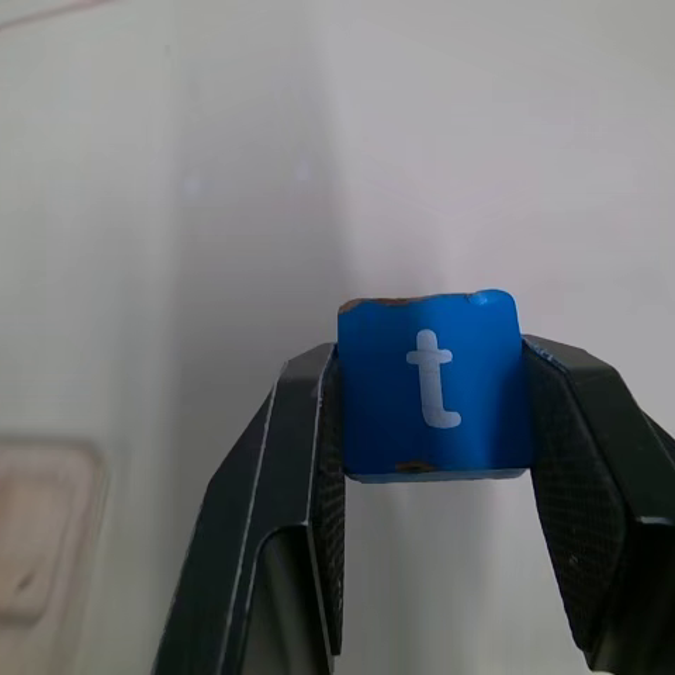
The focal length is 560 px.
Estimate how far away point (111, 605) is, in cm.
12.9
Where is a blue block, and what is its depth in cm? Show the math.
Pixel: (435, 386)
Opposite edges: (429, 297), (439, 478)
Apparent size = √((439 - 429)² + (478 - 297)²) = 181 px
Actual size ≈ 3.1 cm
Depth = focal length · actual size / apparent size = 560 · 3.1 / 181 = 9.6 cm
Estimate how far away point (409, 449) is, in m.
0.091
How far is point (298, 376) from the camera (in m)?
0.085
